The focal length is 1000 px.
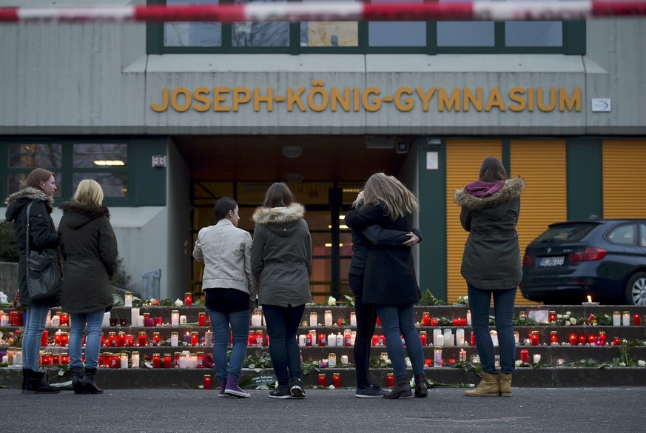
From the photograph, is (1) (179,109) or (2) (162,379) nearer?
(2) (162,379)

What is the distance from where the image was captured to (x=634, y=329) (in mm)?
11312

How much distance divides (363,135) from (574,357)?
26.3ft

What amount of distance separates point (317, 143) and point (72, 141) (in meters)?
4.49

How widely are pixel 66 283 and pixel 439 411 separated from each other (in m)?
3.35

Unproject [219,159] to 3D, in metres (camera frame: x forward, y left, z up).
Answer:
(20.73, 2.14, 1.18)

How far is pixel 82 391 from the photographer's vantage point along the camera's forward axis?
827cm

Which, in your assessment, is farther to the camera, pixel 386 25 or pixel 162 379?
pixel 386 25

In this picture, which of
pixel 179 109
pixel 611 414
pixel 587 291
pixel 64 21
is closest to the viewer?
pixel 64 21

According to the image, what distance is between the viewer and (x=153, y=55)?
18000 millimetres

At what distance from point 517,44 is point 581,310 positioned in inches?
303

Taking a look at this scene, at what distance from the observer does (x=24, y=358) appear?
8.36 m

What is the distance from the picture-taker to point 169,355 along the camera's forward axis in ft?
33.1

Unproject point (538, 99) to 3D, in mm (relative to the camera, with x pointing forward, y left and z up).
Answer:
(17828, -3828, 2078)

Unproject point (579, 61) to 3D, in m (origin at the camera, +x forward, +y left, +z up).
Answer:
(18.09, -4.63, 2.80)

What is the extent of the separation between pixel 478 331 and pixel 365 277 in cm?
99

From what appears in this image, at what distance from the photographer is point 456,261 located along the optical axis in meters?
18.1

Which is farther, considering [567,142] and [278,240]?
[567,142]

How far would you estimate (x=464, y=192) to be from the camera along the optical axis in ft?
26.2

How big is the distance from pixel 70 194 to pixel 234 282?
10765 millimetres

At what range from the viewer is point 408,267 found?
7.78 meters

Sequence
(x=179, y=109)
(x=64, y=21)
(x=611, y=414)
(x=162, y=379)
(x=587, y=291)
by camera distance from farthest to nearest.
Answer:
(x=179, y=109), (x=587, y=291), (x=162, y=379), (x=611, y=414), (x=64, y=21)

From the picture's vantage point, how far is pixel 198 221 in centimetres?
2298
